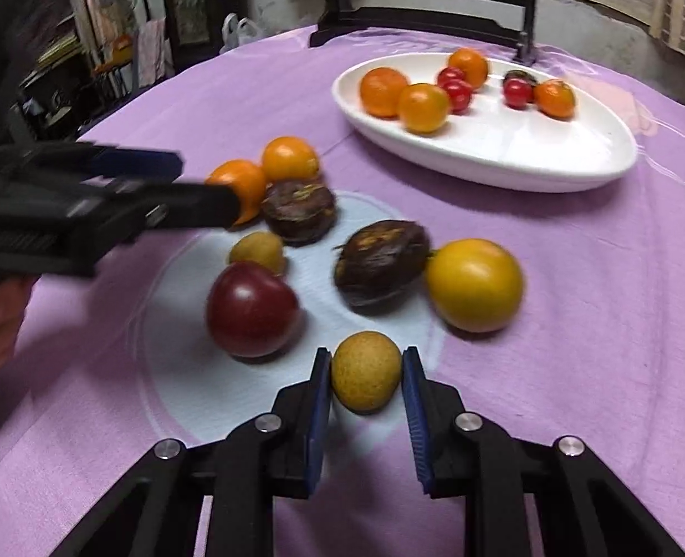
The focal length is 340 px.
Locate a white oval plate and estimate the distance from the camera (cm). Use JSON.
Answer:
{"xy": [540, 154], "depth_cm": 20.8}

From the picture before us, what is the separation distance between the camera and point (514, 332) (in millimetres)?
133

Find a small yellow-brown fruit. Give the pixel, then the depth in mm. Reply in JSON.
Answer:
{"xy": [366, 376], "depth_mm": 108}

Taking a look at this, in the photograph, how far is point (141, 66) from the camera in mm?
1429

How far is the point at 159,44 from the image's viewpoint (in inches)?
52.74

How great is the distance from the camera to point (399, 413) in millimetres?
119

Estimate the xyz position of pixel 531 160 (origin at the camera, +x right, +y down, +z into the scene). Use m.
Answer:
(0.132, -0.083, 0.203)

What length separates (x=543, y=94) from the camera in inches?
9.53

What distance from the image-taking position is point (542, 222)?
0.564ft

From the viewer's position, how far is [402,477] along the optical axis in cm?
10.3

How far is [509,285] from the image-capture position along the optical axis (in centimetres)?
11.5

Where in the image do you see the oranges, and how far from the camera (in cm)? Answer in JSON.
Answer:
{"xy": [291, 160], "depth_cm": 19.2}

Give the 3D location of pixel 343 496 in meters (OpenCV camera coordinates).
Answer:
(-0.001, 0.076, 0.102)

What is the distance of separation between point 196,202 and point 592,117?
326mm

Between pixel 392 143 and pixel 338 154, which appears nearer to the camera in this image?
pixel 392 143

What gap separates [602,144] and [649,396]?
0.710ft

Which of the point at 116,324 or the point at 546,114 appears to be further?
the point at 546,114

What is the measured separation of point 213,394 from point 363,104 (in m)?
0.226

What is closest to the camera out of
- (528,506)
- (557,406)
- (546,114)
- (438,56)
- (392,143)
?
(528,506)

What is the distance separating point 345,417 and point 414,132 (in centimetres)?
19.8
